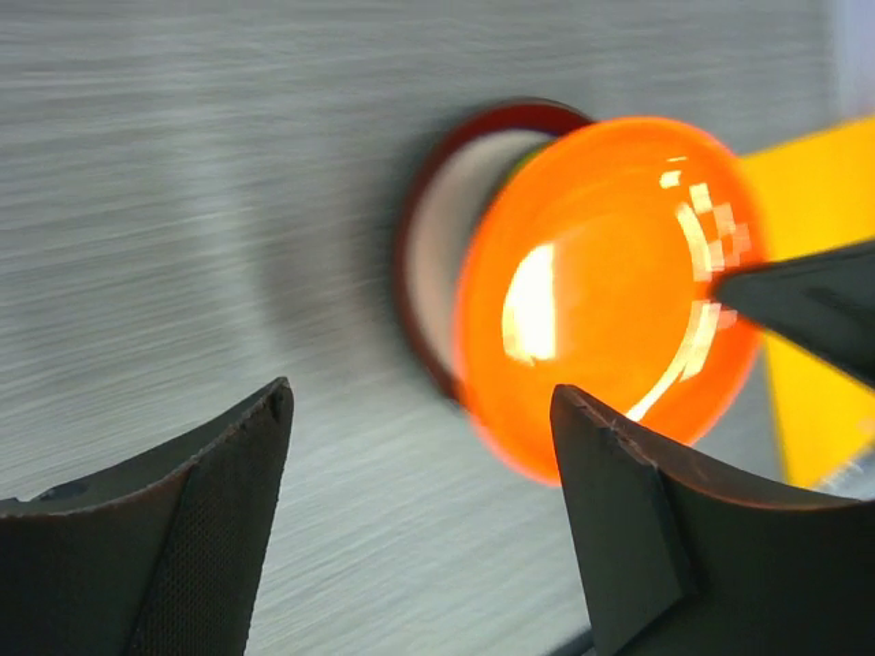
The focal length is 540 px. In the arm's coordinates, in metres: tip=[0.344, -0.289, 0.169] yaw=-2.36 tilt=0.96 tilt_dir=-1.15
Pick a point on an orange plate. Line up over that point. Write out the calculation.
Orange plate: at (596, 253)
Going straight down, the gripper lands at: (300, 364)
Error right in the picture: about 0.090 m
Error up in the picture: about 0.048 m
Picture right, in the arm's axes = (cos(yaw), sin(yaw)) = (cos(-2.36), sin(-2.36)) = (-0.710, -0.704)
Picture up, in the arm's axes = (-sin(yaw), cos(yaw)) = (0.704, -0.710)
Move = error right * picture right + error up * picture up = 0.090 * (-0.710, -0.704) + 0.048 * (0.704, -0.710) = (-0.030, -0.097) m
New position = tip + move = (0.344, -0.289) + (-0.030, -0.097) = (0.314, -0.386) m
Length of the move = sqrt((-0.030)^2 + (-0.097)^2) = 0.102 m
Lined up before the move (within 0.02 m)? 0.102 >= 0.02, so no
